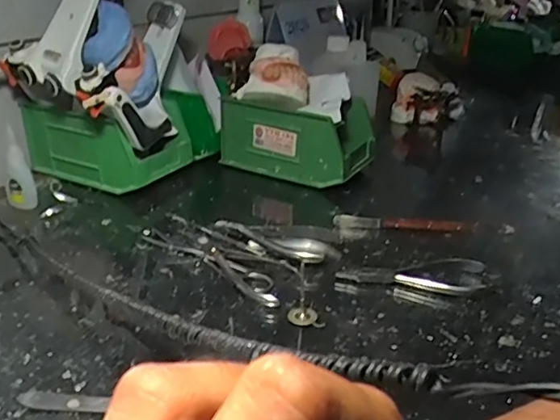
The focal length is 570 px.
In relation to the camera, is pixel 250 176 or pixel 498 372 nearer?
pixel 498 372

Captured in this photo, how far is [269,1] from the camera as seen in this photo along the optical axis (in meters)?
1.00

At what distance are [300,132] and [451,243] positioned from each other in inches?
8.41

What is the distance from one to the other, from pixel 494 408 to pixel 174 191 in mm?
408

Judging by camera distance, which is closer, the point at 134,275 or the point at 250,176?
the point at 134,275

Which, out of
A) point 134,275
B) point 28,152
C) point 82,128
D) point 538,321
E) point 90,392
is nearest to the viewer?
point 90,392

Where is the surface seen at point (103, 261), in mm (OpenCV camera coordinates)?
(-156, 46, 498)

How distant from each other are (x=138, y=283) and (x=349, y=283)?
0.18 metres

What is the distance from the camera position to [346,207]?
2.163 feet

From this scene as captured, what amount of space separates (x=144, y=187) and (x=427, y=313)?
0.34 m

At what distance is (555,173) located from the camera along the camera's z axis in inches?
27.57

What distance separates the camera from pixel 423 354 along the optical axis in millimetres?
403

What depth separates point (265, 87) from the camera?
2.152 feet

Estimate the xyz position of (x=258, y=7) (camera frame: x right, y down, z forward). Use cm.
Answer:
(-3.6, -34.1, 95.4)

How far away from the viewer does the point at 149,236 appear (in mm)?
533

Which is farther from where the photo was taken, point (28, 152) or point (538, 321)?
point (28, 152)

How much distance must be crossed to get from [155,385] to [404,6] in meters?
1.48

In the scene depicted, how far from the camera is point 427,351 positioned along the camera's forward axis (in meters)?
0.40

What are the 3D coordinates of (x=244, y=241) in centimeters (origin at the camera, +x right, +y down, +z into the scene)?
(-3.3, 3.0, 52.8)

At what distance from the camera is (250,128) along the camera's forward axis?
0.68 m

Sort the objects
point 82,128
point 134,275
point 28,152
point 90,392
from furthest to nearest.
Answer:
1. point 28,152
2. point 82,128
3. point 134,275
4. point 90,392

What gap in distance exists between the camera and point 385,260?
521mm

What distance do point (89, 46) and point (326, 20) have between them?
2.180ft
